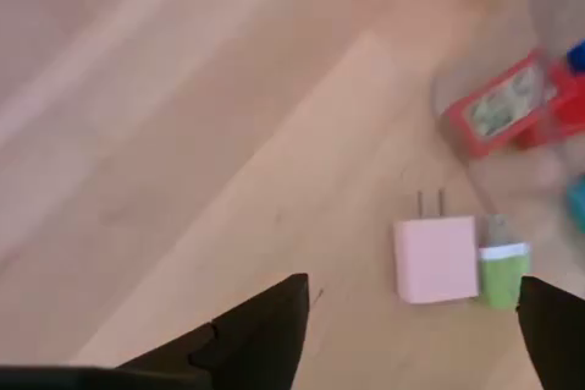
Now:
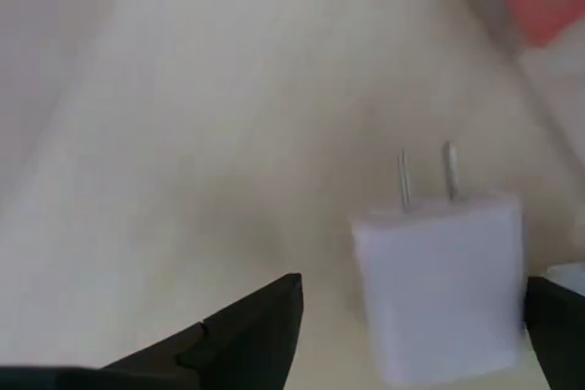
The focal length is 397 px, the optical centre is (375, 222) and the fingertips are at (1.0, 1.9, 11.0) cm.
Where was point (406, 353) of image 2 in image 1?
[419, 286]
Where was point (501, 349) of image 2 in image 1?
[469, 285]
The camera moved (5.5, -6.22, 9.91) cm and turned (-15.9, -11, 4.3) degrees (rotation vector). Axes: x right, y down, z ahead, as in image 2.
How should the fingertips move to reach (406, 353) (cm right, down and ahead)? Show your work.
Same point in image 1: (419, 286)
Lens distortion: small
With the camera's turn undone = (419, 286) rotated by (15.9, 11, -4.3) degrees = (500, 169)
Parallax in y = 169 − 353 = -184 px
Pixels from centre = 169 − 222 = -53 px
Depth = (focal length × move down − pixels from centre × move ahead) ÷ parallax = (397 × (-6.22) − (-53) × 9.91) ÷ (-184) = (-2469.34 − (-525.23)) ÷ (-184) = -1944.11 ÷ (-184) = 10.6 cm
Right of the camera = (x − centre x) × depth ÷ focal length = (406 − 375) × 10.6 ÷ 397 = 0.8 cm
Down from the camera = (y − centre y) × depth ÷ focal length = (353 − 222) × 10.6 ÷ 397 = 3.5 cm
Offset = (right, down, depth) − fingertips = (0.8, 3.5, 10.6) − (1.0, 1.9, 11.0) = (-0.2, 1.6, -0.4) cm
Between the fingers? maybe
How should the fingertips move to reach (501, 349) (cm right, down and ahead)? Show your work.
Same point in image 1: (469, 285)
Lens distortion: small
With the camera's turn undone = (469, 285) rotated by (15.9, 11, -4.3) degrees = (555, 164)
Parallax in y = 164 − 349 = -185 px
Pixels from centre = 164 − 222 = -58 px
Depth = (focal length × move down − pixels from centre × move ahead) ÷ parallax = (397 × (-6.22) − (-58) × 9.91) ÷ (-185) = (-2469.34 − (-574.78)) ÷ (-185) = -1894.56 ÷ (-185) = 10.2 cm
Right of the camera = (x − centre x) × depth ÷ focal length = (501 − 375) × 10.2 ÷ 397 = 3.2 cm
Down from the camera = (y − centre y) × depth ÷ focal length = (349 − 222) × 10.2 ÷ 397 = 3.3 cm
Offset = (right, down, depth) − fingertips = (3.2, 3.3, 10.2) − (1.0, 1.9, 11.0) = (2.2, 1.4, -0.8) cm
Between the fingers? maybe
